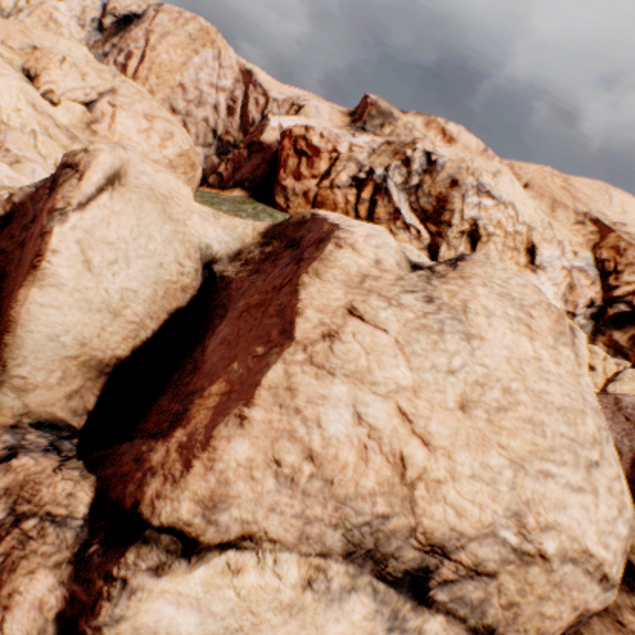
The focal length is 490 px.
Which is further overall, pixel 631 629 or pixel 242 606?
pixel 631 629

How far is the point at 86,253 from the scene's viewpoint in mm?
4459

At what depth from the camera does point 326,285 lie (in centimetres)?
349

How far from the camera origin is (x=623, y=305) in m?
61.8

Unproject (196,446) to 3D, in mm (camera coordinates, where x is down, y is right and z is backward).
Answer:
(771, -731, -2914)

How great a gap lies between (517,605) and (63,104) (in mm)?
62859

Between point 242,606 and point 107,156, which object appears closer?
point 242,606

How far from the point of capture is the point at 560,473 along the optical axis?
2.94 meters

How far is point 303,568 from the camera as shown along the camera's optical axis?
257cm

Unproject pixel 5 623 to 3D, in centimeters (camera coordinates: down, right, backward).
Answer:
(161, -164, -251)

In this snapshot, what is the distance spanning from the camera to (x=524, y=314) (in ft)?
12.0

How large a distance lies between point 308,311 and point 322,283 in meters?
0.26

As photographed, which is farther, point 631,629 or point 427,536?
point 631,629

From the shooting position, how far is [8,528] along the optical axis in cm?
300

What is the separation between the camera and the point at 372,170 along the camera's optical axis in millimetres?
58213

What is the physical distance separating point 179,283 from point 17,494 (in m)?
2.69

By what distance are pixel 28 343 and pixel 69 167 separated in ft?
6.14

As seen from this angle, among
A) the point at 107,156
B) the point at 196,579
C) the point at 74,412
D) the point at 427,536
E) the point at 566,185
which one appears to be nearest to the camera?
the point at 196,579

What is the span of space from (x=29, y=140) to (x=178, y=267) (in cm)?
4288

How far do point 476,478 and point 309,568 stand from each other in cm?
106

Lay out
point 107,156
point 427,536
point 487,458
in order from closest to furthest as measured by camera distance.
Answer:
point 427,536 → point 487,458 → point 107,156

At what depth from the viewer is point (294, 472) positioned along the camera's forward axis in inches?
107

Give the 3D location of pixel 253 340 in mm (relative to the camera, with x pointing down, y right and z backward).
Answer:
(166, -477, -3568)
